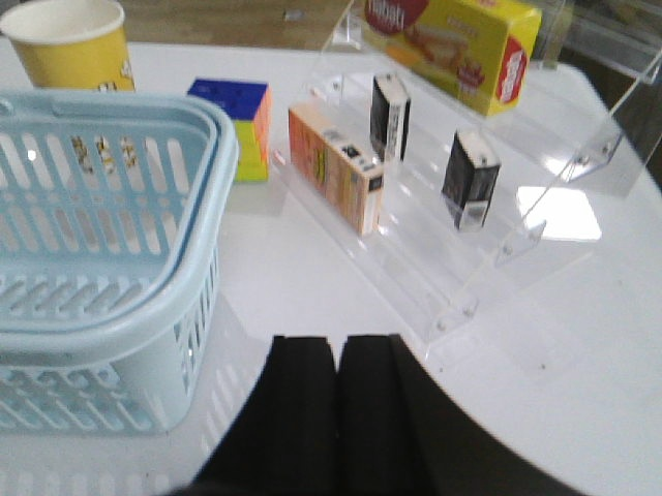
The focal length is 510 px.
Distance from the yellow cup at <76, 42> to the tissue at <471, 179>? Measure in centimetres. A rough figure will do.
around 39 centimetres
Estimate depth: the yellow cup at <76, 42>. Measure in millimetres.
around 486 millimetres
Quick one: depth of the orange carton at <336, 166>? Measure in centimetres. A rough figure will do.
around 52 centimetres
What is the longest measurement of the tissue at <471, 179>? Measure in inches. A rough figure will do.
around 3 inches
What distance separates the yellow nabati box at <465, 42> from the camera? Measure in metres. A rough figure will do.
around 0.43 metres
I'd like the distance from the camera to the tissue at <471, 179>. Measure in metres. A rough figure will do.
around 0.40 metres
